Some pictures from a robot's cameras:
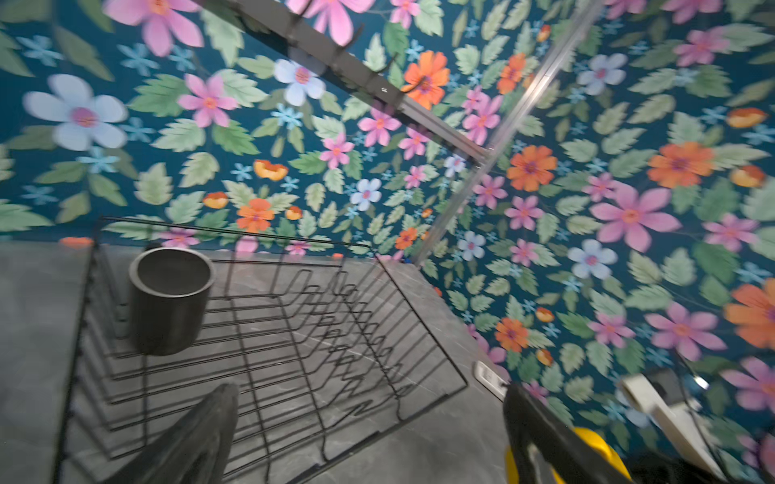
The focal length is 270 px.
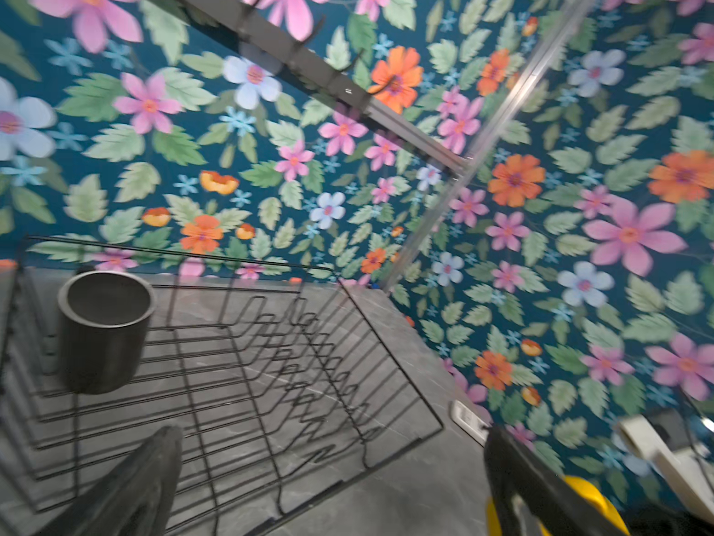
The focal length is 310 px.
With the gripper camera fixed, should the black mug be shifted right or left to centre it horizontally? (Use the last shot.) right
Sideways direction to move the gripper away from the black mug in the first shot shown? right
